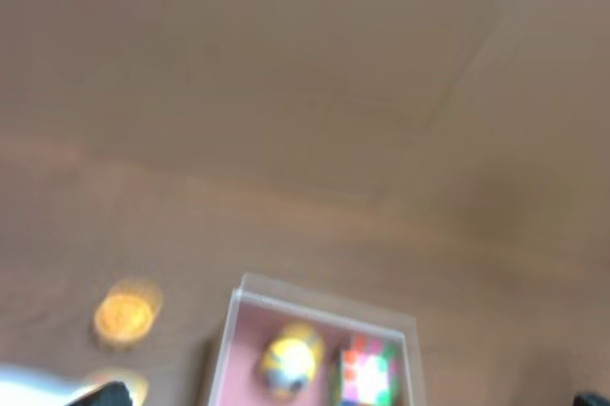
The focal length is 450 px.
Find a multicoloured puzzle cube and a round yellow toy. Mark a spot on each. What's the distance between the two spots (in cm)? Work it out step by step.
Multicoloured puzzle cube: pixel (364, 369), depth ≈ 47.7 cm
Round yellow toy: pixel (293, 354), depth ≈ 45.1 cm
Gap across the image ≈ 7.6 cm
Depth gap = 47.7 - 45.1 = 2.6 cm
Distance = √(gap across the image² + depth gap²) = √(7.6² + 2.6²) = 8.0 cm
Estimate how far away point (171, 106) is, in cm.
56.5
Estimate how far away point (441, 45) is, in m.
0.574
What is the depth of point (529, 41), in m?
0.592
